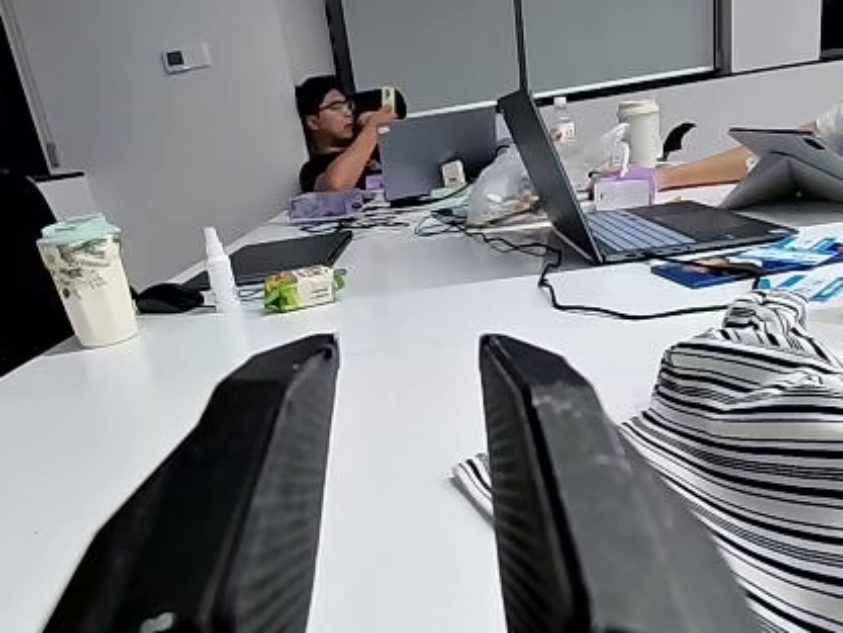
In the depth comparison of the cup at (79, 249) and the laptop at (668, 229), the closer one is the cup.
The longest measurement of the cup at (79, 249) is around 14 centimeters.
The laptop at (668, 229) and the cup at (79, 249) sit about 74 centimeters from each other.
